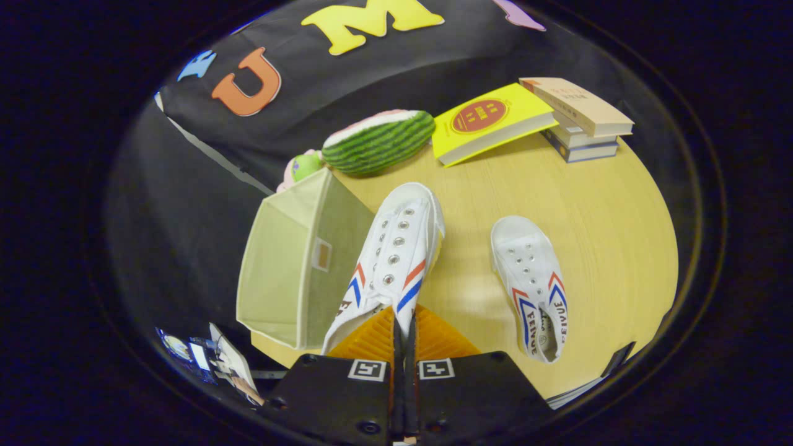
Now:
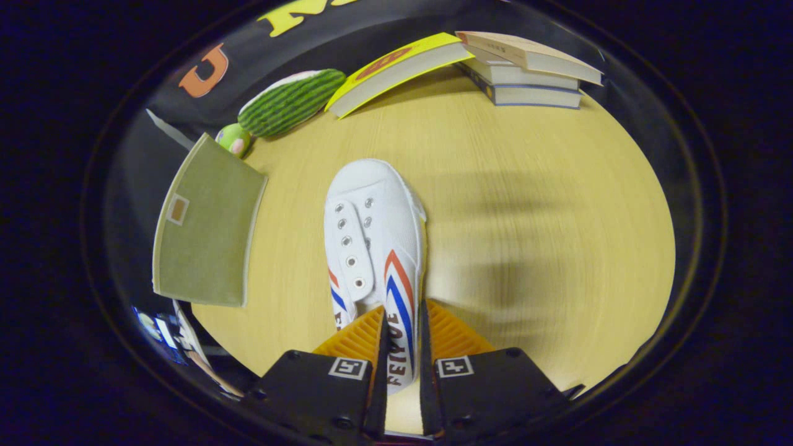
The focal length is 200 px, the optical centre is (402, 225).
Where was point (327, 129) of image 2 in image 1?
[439, 176]
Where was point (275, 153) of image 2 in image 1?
[372, 193]
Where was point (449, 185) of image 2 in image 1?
[561, 231]
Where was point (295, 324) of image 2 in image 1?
hidden
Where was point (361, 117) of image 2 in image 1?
[470, 168]
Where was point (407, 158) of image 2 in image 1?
[531, 212]
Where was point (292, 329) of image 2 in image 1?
hidden
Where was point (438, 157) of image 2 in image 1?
[549, 211]
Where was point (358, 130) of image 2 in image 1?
[477, 182]
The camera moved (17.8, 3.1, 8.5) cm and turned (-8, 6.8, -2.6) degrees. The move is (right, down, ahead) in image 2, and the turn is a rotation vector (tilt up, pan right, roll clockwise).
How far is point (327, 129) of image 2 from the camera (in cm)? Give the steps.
Same point in image 1: (439, 176)
Lens distortion: too large to triangulate
Depth by eye: about 31.4 cm
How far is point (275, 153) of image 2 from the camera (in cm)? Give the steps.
Same point in image 1: (372, 193)
Lens distortion: too large to triangulate
Depth by eye: about 35.1 cm
